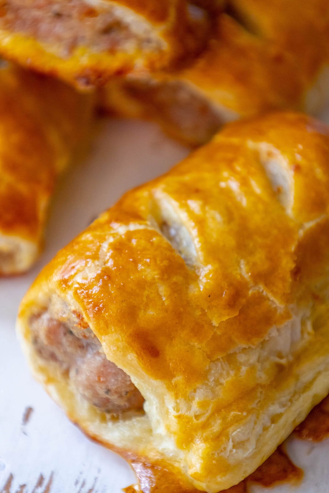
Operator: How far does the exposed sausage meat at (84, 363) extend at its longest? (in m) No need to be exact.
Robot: 0.03
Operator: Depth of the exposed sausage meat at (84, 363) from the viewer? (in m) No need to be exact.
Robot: 0.16
